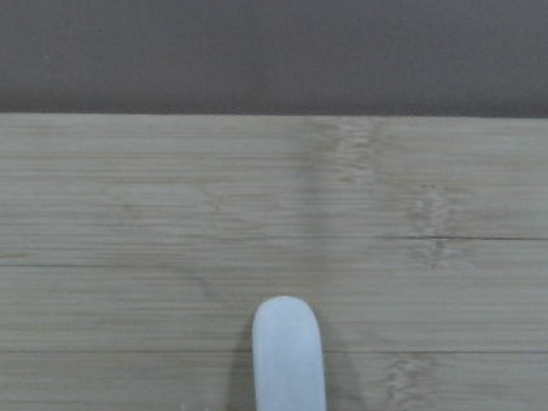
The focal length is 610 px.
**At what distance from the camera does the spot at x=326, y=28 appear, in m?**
0.185

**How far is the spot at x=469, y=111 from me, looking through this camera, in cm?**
18.5

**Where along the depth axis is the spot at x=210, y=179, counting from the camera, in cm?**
16.6

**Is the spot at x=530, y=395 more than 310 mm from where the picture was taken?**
No

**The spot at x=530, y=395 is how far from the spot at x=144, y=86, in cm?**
13.9

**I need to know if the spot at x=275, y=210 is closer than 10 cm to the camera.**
No

